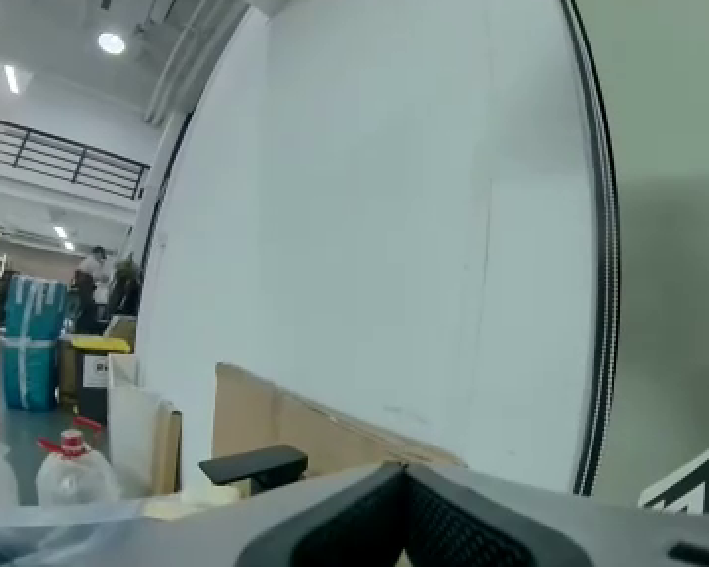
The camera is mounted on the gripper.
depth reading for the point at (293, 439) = 0.395 meters
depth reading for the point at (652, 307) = 0.299 meters
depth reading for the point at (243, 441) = 0.512 meters
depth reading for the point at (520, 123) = 0.267 meters
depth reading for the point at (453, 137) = 0.334 meters
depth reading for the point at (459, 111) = 0.336 meters
